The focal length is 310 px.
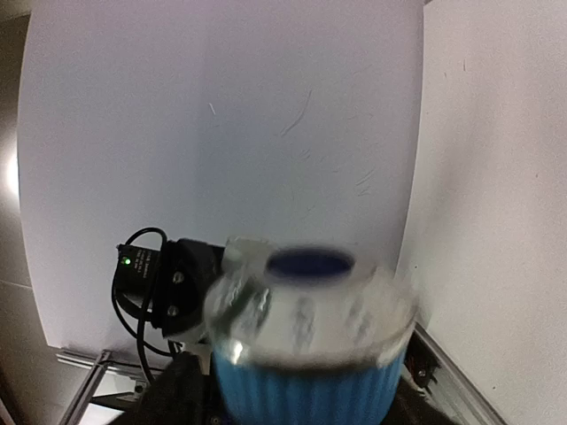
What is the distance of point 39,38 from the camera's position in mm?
506

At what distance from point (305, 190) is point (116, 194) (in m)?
0.422

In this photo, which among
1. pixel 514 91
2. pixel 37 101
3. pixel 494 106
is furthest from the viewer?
pixel 37 101

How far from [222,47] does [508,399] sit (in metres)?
0.801

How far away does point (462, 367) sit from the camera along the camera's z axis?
402 millimetres

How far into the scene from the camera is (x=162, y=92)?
1.904ft

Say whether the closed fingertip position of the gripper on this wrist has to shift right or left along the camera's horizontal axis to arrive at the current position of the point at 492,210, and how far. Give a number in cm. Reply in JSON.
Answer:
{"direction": "right", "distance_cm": 32.7}

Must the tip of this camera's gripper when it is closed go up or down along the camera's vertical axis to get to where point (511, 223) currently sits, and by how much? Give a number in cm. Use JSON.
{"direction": "up", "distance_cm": 3.6}

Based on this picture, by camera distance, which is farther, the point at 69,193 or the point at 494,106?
the point at 69,193

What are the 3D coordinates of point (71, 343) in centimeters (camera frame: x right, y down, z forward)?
(-61.0, 38.8, 70.7)

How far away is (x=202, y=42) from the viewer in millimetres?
563

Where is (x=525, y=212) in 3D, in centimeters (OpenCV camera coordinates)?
(33.7, 0.0, 31.9)

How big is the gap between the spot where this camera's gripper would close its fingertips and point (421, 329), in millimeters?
567

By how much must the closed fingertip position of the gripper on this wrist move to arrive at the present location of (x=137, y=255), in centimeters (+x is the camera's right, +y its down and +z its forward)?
(-12.7, -1.3, 15.9)

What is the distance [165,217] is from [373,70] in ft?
1.842

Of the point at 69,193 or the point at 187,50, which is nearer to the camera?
the point at 187,50

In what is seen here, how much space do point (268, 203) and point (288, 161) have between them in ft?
0.322

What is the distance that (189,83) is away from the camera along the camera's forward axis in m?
0.581

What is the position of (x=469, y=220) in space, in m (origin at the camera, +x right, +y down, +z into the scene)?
(0.322, 0.011, 0.442)

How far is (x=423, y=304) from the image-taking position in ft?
1.821

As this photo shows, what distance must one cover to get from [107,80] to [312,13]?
0.471 metres

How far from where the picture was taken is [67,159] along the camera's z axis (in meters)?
0.591

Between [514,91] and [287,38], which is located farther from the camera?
[287,38]

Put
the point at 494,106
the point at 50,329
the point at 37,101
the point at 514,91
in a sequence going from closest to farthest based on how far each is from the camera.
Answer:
the point at 514,91 < the point at 494,106 < the point at 37,101 < the point at 50,329

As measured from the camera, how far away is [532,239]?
0.304 meters

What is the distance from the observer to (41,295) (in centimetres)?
66.5

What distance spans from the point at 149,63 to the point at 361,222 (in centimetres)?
59.0
